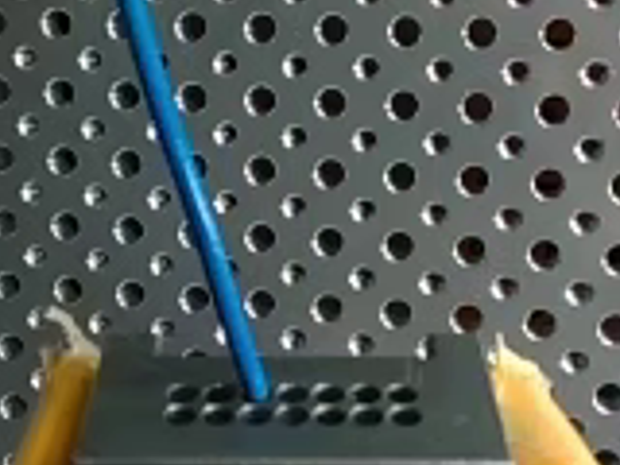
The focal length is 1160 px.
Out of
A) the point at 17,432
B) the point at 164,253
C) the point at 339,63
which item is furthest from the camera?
the point at 17,432

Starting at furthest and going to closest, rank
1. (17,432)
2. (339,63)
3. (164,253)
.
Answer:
(17,432) > (164,253) > (339,63)

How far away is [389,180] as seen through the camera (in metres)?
0.33

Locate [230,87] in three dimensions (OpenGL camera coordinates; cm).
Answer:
(-2.2, 4.1, -32.7)

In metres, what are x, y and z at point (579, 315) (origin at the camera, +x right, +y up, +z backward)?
(0.075, -0.023, -0.326)

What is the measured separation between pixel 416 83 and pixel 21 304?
13.9 cm

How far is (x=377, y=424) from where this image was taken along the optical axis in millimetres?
107

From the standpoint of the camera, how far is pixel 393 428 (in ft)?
0.35

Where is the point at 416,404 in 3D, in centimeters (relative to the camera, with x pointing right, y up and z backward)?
(1.0, -1.6, -11.0)

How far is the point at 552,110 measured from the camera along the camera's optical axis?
31.9 centimetres

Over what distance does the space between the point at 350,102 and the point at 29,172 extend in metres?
0.10

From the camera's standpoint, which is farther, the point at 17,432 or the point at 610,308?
the point at 17,432

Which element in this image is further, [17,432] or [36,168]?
[17,432]

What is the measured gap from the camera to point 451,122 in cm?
31.9

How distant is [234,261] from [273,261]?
1.2cm

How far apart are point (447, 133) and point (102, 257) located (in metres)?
0.11

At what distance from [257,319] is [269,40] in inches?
3.23

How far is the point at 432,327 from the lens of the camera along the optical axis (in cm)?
33.4

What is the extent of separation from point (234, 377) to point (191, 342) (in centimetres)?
24.0

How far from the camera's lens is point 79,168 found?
1.121ft

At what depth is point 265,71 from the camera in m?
0.32

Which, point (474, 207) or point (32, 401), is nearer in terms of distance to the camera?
point (474, 207)

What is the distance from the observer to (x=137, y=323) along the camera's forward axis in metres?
0.35
